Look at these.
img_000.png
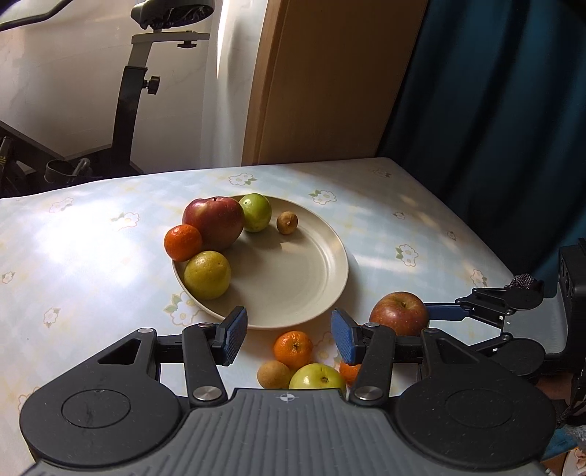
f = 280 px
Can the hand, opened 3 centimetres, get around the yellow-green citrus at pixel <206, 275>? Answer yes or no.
no
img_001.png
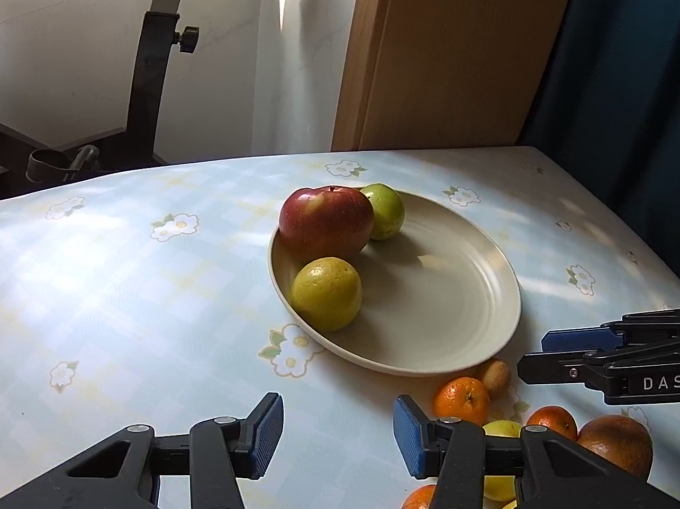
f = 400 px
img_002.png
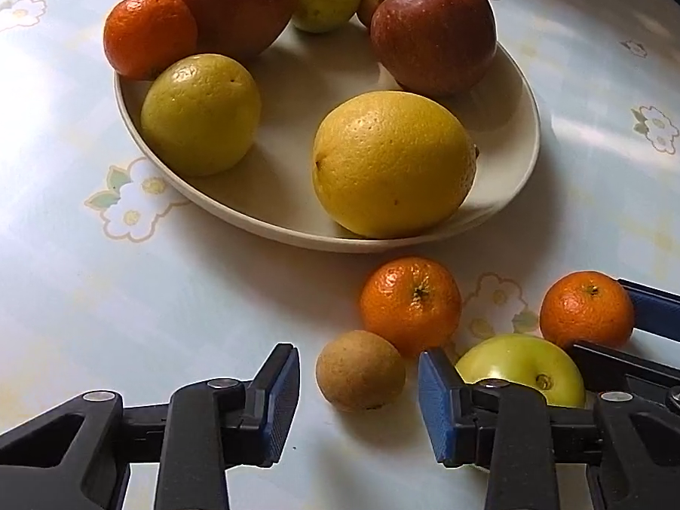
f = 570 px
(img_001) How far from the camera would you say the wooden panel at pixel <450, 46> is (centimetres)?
About 41.2 centimetres.
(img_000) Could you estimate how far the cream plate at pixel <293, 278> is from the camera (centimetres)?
Roughly 31.0 centimetres from the viewpoint.
